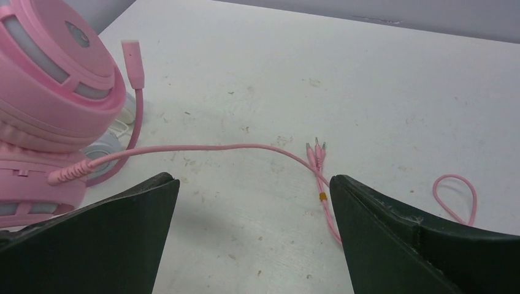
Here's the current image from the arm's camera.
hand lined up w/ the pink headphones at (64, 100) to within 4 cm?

no

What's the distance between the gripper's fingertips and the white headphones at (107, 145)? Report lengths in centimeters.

36

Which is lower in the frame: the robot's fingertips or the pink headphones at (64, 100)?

the robot's fingertips

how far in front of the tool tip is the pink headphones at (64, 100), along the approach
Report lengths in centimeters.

2

